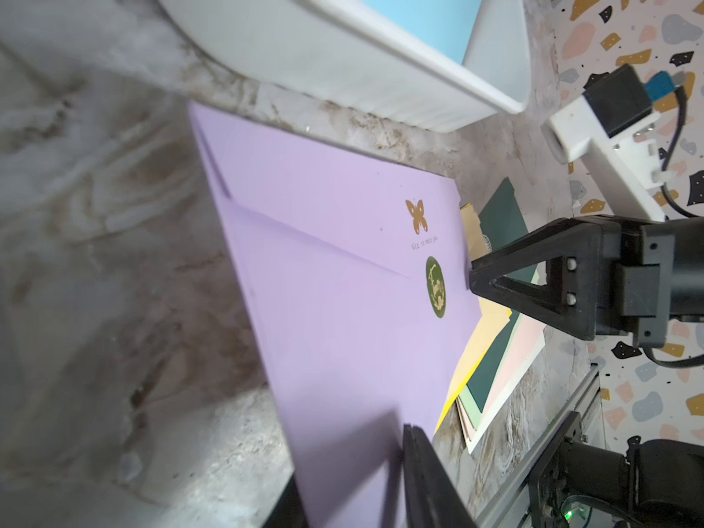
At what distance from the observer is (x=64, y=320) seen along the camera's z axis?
0.09 meters

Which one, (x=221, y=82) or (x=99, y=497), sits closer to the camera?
(x=99, y=497)

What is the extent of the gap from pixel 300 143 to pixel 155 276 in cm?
8.4

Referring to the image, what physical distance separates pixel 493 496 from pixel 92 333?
1.032 ft

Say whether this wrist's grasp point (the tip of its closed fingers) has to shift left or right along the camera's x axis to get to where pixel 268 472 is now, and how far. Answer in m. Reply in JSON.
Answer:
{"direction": "left", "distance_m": 0.042}

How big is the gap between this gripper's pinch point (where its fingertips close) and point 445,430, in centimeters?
14.5

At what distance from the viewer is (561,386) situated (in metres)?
0.40

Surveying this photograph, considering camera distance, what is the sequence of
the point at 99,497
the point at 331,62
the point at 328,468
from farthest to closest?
the point at 331,62
the point at 99,497
the point at 328,468

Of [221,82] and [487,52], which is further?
[487,52]

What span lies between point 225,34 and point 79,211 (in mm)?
73

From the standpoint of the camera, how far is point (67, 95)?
100 millimetres

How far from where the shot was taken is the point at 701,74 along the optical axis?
1.528ft

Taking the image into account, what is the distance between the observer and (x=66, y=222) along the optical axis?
0.316 ft

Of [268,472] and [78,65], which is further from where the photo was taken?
[268,472]

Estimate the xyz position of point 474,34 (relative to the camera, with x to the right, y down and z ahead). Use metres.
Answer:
(0.096, -0.167, 0.230)

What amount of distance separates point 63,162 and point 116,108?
0.079 feet

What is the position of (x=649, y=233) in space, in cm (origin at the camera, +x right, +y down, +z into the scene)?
(15.5, -1.5, 14.4)

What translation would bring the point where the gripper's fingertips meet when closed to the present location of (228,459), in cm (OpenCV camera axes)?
(-5.4, 1.8, 2.4)

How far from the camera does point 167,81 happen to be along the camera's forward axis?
0.388 ft

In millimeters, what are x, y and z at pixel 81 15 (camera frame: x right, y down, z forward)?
(-86, -75, 104)

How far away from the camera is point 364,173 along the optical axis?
0.572 ft

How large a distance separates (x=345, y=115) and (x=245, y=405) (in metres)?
0.15

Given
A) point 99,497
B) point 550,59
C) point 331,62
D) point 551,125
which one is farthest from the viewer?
point 550,59

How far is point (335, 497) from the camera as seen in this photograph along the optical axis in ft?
0.23

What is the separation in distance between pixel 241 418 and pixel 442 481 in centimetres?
8.7

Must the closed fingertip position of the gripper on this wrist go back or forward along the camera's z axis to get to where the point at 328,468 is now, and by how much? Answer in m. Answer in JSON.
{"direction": "back", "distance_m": 0.020}

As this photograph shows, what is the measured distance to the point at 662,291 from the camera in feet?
0.47
